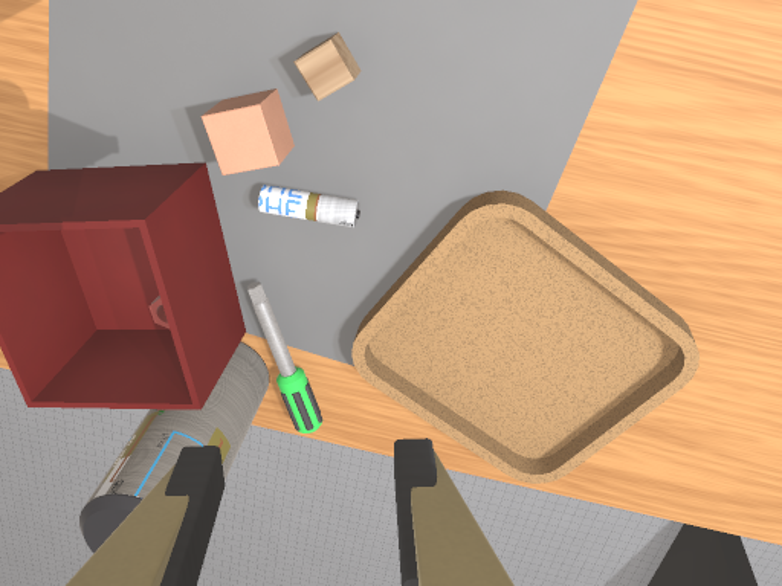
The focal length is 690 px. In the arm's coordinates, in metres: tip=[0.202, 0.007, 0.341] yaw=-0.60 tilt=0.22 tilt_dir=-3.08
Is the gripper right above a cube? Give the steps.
Cube: pixel (327, 66)
Where the gripper would land: (440, 69)
Error right in the picture ≈ -0.048 m
Error up in the picture ≈ 0.005 m
Picture right, in the arm's axes = (cos(yaw), sin(yaw)) = (cos(-0.60), sin(-0.60)) = (0.825, -0.565)
Picture up, in the arm's axes = (-sin(yaw), cos(yaw)) = (0.565, 0.825)
Move = error right · picture right + error up · picture up = -0.048 · (0.825, -0.565) + 0.005 · (0.565, 0.825) = (-0.037, 0.031) m
Target = tip + move = (0.202, 0.007) + (-0.037, 0.031) = (0.165, 0.038) m
Distance to move = √((-0.037)² + 0.031²) = 0.048 m
Lined up (within 0.02 m)? 0.048 ≥ 0.02, so no
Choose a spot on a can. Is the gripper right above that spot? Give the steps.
Can: pixel (168, 438)
Where the gripper would land: (440, 69)
Error right in the picture ≈ -0.120 m
Error up in the picture ≈ -0.157 m
Picture right, in the arm's axes = (cos(yaw), sin(yaw)) = (cos(-0.60), sin(-0.60)) = (0.825, -0.565)
Picture up, in the arm's axes = (-sin(yaw), cos(yaw)) = (0.565, 0.825)
Move = error right · picture right + error up · picture up = -0.120 · (0.825, -0.565) + (-0.157) · (0.565, 0.825) = (-0.188, -0.062) m
Target = tip + move = (0.202, 0.007) + (-0.188, -0.062) = (0.014, -0.055) m
Distance to move = √((-0.188)² + (-0.062)²) = 0.198 m
Lined up (within 0.02 m)? 0.198 ≥ 0.02, so no
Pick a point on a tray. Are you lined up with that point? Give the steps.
Tray: pixel (523, 341)
Where the gripper would land: (440, 69)
Error right in the picture ≈ 0.051 m
Error up in the picture ≈ -0.145 m
Picture right, in the arm's axes = (cos(yaw), sin(yaw)) = (cos(-0.60), sin(-0.60)) = (0.825, -0.565)
Picture up, in the arm's axes = (-sin(yaw), cos(yaw)) = (0.565, 0.825)
Move = error right · picture right + error up · picture up = 0.051 · (0.825, -0.565) + (-0.145) · (0.565, 0.825) = (-0.040, -0.148) m
Target = tip + move = (0.202, 0.007) + (-0.040, -0.148) = (0.162, -0.141) m
Distance to move = √((-0.040)² + (-0.148)²) = 0.153 m
Lined up (within 0.02 m)? 0.153 ≥ 0.02, so no
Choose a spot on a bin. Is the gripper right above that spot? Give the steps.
Bin: pixel (109, 289)
Where the gripper would land: (440, 69)
Error right in the picture ≈ -0.190 m
Error up in the picture ≈ -0.129 m
Picture right, in the arm's axes = (cos(yaw), sin(yaw)) = (cos(-0.60), sin(-0.60)) = (0.825, -0.565)
Picture up, in the arm's axes = (-sin(yaw), cos(yaw)) = (0.565, 0.825)
Move = error right · picture right + error up · picture up = -0.190 · (0.825, -0.565) + (-0.129) · (0.565, 0.825) = (-0.230, 0.001) m
Target = tip + move = (0.202, 0.007) + (-0.230, 0.001) = (-0.028, 0.008) m
Distance to move = √((-0.230)² + 0.001²) = 0.230 m
Lined up (within 0.02 m)? 0.230 ≥ 0.02, so no
